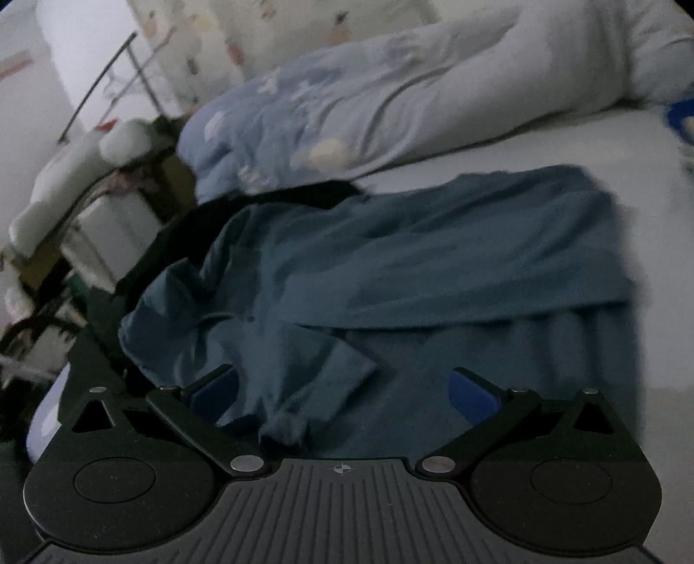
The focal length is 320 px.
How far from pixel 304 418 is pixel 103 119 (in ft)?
6.531

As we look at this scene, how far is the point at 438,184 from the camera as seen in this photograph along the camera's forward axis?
44.3cm

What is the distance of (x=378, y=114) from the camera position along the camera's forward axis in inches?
20.61

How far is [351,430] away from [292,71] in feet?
2.795

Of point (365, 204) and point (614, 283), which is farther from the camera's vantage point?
point (365, 204)

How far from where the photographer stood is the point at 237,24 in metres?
0.914

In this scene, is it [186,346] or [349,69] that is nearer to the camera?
[186,346]

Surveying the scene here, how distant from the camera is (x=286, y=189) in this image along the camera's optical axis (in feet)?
1.572

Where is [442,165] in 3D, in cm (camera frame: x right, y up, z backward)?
(16.3, 21.3, -48.9)

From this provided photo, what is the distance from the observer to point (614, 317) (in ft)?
0.591

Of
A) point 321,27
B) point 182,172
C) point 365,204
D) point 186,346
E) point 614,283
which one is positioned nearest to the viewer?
point 614,283

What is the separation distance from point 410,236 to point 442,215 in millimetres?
49

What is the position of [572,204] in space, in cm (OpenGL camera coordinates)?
(22.2, 8.8, -25.1)

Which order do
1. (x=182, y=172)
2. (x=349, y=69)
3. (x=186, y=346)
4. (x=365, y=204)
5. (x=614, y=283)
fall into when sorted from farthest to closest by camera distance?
(x=182, y=172)
(x=349, y=69)
(x=365, y=204)
(x=186, y=346)
(x=614, y=283)

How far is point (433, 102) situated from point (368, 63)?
28.4cm

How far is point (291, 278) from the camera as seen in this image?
0.357 metres

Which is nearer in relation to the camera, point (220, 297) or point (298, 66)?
point (220, 297)

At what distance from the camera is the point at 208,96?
1.156 meters

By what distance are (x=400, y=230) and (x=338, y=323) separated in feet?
0.475

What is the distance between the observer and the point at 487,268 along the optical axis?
25.5cm

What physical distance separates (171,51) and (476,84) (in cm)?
137.3

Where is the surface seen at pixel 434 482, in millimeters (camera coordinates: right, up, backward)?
(17, -34, -51)

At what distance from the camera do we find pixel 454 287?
254mm
